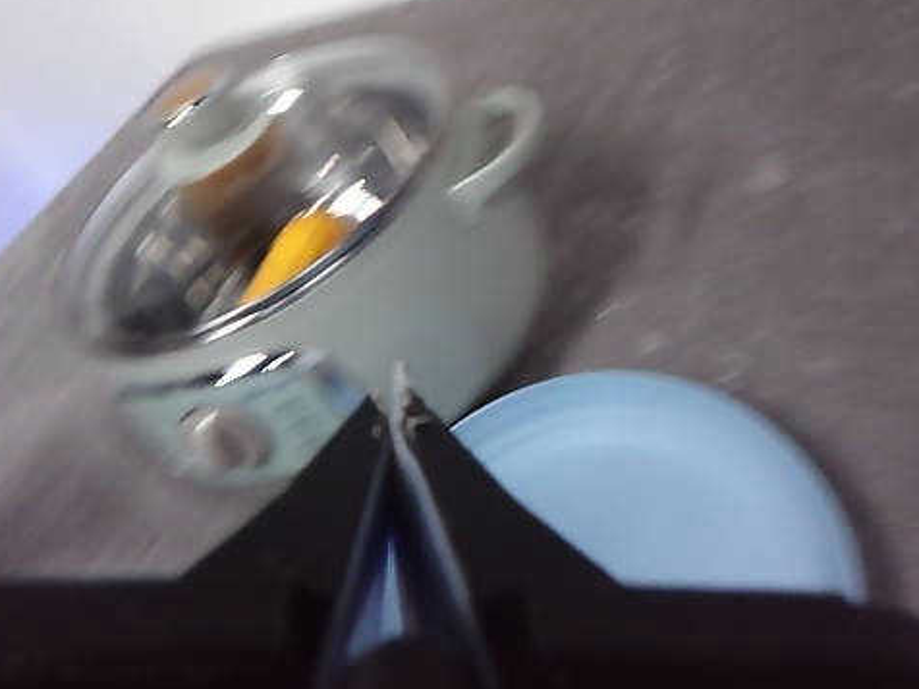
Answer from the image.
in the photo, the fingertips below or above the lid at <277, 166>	below
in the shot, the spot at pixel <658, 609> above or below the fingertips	below
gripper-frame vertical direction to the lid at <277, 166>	down
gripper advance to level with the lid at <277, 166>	41 cm
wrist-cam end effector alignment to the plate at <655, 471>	right by 11 cm / down by 15 cm
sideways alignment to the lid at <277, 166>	left by 7 cm
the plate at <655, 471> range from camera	37 cm
